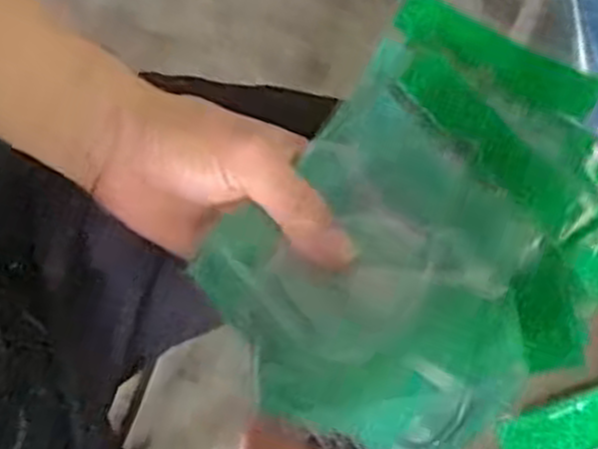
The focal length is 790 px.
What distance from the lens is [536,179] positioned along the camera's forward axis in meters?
0.320

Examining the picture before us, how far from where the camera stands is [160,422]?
1.020 metres

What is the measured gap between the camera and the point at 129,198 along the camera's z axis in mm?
360

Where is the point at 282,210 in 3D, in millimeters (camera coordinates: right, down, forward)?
(-7, -6, 327)

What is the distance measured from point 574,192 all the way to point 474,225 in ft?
0.139

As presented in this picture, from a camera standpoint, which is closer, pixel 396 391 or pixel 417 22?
pixel 396 391

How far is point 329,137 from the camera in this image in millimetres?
356

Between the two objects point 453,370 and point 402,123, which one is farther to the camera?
point 402,123

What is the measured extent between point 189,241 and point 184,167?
5.1 centimetres

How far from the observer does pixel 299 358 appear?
33.2 centimetres

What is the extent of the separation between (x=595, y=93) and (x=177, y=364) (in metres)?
0.832

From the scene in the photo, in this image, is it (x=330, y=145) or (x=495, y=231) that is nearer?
(x=495, y=231)

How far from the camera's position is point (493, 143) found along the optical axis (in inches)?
13.08

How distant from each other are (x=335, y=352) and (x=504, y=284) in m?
0.075

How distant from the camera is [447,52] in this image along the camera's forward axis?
35.0 cm

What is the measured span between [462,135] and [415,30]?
5.7cm

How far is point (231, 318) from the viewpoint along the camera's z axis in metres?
0.350

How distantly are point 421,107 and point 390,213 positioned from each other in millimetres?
53

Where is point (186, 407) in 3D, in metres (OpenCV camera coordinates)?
(-0.142, 0.233, 1.028)

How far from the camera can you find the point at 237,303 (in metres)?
0.348

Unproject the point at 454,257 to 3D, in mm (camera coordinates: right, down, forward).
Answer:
(63, 13, 317)
